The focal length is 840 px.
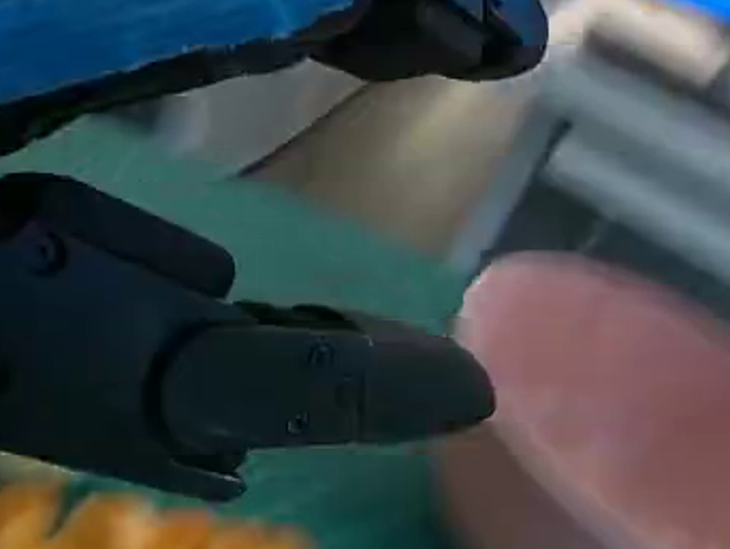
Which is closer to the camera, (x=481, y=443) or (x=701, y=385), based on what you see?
(x=481, y=443)

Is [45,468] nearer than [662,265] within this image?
Yes

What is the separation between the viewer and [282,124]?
7.010 feet

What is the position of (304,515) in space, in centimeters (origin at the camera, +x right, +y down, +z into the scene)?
(-2.4, 9.7, 33.8)

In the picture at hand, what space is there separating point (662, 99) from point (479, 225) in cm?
48.9

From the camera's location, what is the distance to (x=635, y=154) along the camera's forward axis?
3.195 feet

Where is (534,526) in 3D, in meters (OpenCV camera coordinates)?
(0.055, 0.082, 0.273)

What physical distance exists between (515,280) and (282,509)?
13.7 centimetres

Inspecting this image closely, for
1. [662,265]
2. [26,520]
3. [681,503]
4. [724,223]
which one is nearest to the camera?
[26,520]

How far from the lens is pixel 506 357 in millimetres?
368

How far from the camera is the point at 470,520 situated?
11.85 inches

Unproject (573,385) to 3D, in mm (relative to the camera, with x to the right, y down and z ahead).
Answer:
(99, 52, 397)

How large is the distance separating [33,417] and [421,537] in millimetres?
297

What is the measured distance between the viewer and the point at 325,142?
2.347 meters

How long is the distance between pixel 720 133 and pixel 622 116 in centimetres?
15.6

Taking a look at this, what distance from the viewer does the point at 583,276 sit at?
0.390m

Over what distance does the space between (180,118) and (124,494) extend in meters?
1.335

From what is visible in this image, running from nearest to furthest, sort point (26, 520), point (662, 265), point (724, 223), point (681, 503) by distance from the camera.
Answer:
1. point (26, 520)
2. point (681, 503)
3. point (724, 223)
4. point (662, 265)

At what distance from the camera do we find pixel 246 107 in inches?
72.68

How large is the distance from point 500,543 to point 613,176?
767 mm

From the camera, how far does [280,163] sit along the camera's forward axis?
2124 mm

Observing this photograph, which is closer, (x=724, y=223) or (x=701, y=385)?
(x=701, y=385)

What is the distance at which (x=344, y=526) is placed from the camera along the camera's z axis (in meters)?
0.343
